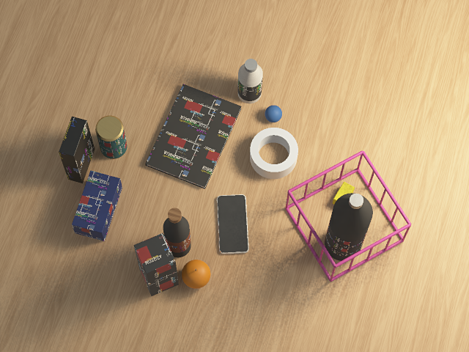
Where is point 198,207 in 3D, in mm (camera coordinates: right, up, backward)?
(-87, -77, -2879)

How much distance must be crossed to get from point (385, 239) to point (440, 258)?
19.0 cm

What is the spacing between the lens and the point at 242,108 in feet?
9.746

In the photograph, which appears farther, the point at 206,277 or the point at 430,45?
the point at 430,45

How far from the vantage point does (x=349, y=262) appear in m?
2.834

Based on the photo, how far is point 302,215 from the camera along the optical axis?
2.745 meters

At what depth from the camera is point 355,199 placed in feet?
8.397

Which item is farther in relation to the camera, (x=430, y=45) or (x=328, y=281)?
(x=430, y=45)

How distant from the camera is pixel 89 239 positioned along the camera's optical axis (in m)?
2.849

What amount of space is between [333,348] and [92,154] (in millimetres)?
745

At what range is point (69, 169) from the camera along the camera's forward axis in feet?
9.282

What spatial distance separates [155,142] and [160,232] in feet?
0.738

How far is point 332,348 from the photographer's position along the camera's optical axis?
2.762 meters

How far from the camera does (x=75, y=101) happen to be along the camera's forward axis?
9.758 ft

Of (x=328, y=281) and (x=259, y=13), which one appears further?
(x=259, y=13)

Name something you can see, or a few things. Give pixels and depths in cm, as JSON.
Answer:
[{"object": "can", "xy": [111, 137], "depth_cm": 281.0}, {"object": "book", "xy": [193, 136], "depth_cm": 292.8}]

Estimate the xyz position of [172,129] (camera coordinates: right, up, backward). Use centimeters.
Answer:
(-15.1, 11.4, -293.4)

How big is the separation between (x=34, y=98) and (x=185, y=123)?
383 millimetres
